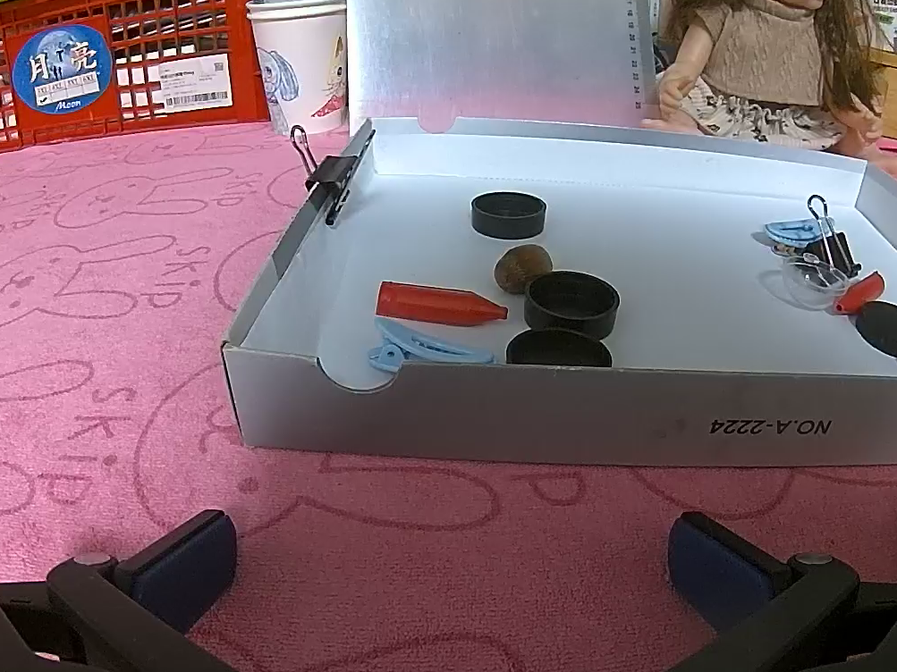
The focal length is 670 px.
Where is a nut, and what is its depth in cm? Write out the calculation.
Location: (522, 267)
Edges: (498, 286), (544, 248)
Span in the image = sqrt((544 - 498)^2 + (286 - 248)^2) = 60 px
Physical span: about 2.3 cm
Distance from the camera = focal length * physical span / span in the image = 670 * 2.3 / 60 = 25.7 cm
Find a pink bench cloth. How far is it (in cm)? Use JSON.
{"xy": [14, 350], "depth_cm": 22.4}
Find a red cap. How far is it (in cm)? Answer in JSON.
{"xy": [439, 306], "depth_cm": 23.2}
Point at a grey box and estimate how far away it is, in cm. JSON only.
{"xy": [638, 426], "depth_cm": 17.0}
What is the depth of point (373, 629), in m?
0.139
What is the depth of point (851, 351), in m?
0.228
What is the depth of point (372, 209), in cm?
31.3
